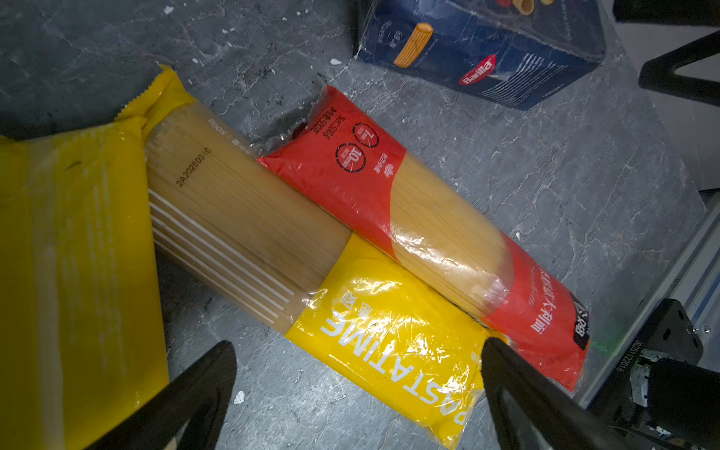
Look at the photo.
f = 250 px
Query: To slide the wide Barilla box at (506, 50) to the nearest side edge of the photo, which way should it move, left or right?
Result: Right.
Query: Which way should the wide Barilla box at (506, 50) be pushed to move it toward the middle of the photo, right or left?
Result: Left.
